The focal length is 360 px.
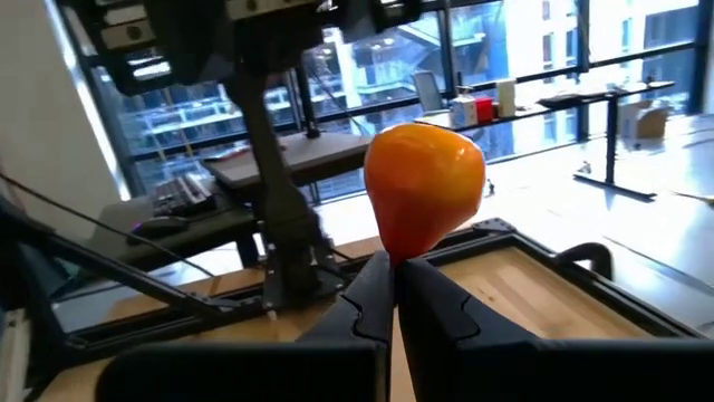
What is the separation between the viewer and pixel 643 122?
4034 mm

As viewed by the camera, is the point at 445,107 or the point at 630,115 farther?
the point at 630,115

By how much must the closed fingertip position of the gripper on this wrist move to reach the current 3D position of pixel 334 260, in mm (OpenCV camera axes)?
(-61, 84, 505)

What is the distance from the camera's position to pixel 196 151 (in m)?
3.350

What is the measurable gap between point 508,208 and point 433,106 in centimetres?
119.5

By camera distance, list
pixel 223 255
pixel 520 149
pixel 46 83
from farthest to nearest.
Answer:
pixel 520 149
pixel 46 83
pixel 223 255

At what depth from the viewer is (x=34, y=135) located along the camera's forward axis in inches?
105.63

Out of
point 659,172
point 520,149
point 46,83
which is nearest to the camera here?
point 46,83

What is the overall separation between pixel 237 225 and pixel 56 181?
2910mm

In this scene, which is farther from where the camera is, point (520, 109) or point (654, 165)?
point (654, 165)

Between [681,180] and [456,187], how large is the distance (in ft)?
12.434

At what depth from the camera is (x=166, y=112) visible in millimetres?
3206

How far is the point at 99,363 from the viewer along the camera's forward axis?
1.682ft

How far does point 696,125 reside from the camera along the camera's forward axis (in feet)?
13.783

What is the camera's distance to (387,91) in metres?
3.577

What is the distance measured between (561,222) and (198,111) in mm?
3176

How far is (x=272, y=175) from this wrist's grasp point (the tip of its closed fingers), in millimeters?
439

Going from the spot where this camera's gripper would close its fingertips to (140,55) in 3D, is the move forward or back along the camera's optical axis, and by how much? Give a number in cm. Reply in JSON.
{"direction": "forward", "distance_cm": 8.2}

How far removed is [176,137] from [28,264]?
124.29 inches

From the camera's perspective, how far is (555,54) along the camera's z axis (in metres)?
3.752

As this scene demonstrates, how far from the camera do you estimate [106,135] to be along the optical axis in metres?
2.980

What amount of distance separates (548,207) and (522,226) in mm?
412

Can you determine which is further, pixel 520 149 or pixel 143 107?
pixel 520 149

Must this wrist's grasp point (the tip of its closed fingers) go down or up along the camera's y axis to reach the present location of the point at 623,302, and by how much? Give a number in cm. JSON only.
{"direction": "down", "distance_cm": 10.4}

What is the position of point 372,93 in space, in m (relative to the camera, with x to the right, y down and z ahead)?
(0.079, -1.057, 3.561)

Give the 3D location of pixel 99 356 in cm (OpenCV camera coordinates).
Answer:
(-38.6, 22.8, 52.0)

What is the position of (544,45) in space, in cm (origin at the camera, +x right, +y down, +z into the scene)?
(188.0, -161.1, 371.6)
